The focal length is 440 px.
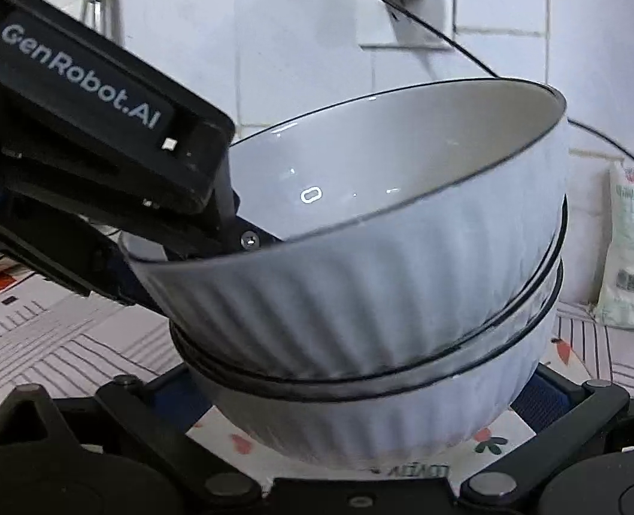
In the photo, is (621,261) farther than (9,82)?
Yes

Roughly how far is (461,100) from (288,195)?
6.9 cm

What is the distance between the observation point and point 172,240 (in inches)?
3.72

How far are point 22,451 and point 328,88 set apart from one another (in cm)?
39.2

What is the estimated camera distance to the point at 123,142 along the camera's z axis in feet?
0.226

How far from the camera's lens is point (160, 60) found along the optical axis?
48.0cm

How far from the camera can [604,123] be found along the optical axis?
0.291 meters

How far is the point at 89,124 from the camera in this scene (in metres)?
0.065

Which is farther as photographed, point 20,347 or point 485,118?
point 20,347

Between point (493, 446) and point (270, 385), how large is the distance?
0.500 feet

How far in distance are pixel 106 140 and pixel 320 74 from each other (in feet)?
1.189

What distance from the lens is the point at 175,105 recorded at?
75 millimetres

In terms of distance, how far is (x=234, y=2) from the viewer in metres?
0.405

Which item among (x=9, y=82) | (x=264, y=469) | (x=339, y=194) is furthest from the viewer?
(x=264, y=469)

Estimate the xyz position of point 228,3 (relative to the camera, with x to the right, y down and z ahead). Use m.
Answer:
(-0.098, -0.264, 0.409)

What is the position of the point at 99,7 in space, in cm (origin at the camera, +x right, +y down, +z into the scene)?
(-29.7, -32.7, 47.7)

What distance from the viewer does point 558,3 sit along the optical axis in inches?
10.70

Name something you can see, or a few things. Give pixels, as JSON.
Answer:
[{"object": "cable", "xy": [427, 26]}]
